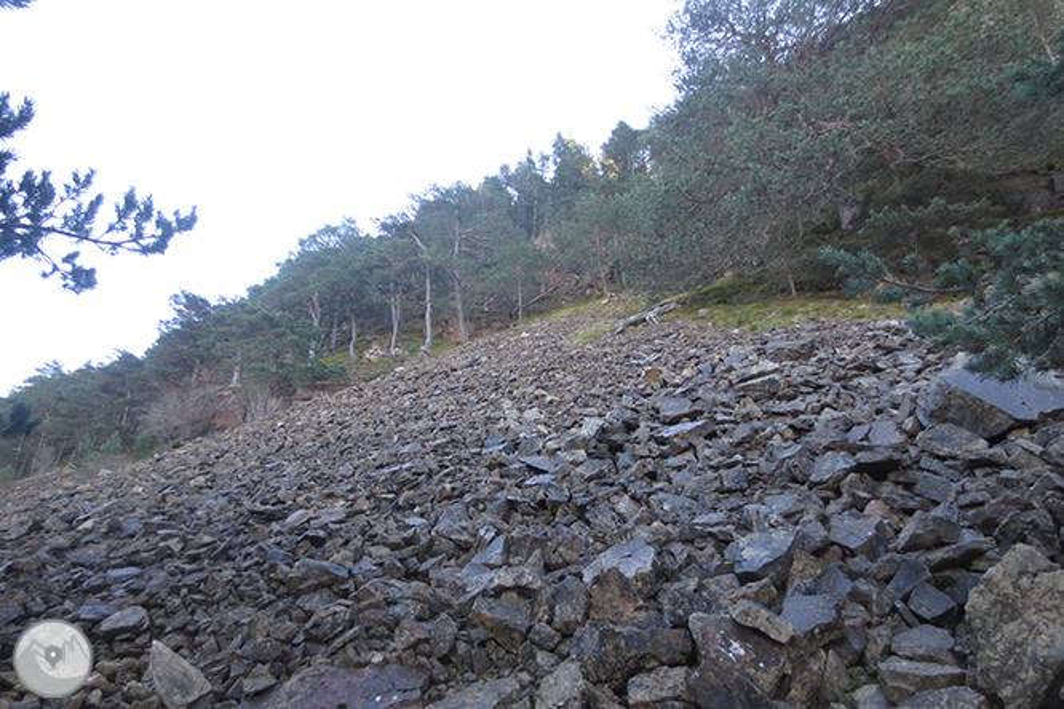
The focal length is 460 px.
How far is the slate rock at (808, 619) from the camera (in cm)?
213.3
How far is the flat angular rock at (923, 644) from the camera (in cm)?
200.2
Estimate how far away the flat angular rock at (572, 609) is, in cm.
265.6
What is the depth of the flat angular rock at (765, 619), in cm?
207.4
